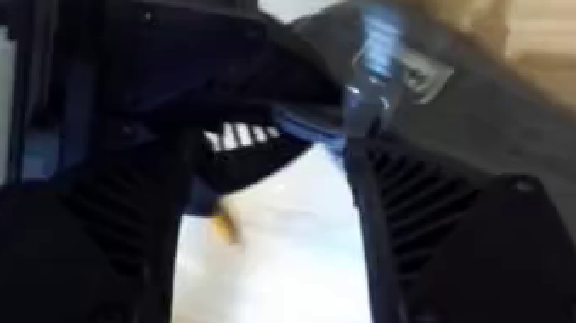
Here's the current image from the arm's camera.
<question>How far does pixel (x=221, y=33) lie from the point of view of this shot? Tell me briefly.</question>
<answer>About 8.0 inches from the camera.</answer>
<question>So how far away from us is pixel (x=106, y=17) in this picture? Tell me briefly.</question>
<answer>Roughly 7.5 inches.</answer>
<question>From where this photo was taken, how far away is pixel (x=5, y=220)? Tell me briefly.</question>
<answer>It's roughly 5.4 inches from the lens.</answer>
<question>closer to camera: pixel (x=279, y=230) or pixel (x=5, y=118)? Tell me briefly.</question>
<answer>Pixel (x=5, y=118) is nearer.</answer>
